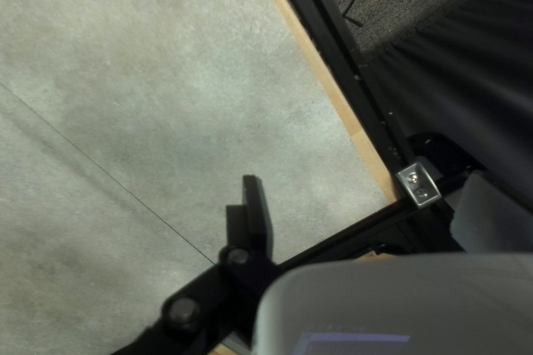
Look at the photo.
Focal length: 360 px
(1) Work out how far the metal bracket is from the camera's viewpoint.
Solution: 0.282 m from the camera.
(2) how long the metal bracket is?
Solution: 0.034 m.
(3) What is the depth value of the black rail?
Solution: The black rail sits about 0.243 m away.
